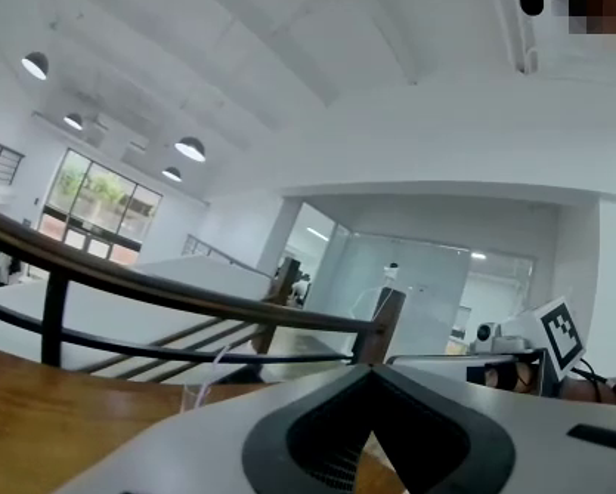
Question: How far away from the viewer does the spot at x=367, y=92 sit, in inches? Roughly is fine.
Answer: 105 inches

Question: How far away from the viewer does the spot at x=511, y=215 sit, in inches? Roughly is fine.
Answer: 95 inches

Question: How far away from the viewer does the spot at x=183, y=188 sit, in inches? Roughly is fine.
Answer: 278 inches

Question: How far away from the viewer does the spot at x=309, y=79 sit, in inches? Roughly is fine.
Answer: 117 inches

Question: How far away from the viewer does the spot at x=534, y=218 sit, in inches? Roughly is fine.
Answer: 85 inches

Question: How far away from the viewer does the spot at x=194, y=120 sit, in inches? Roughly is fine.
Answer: 189 inches

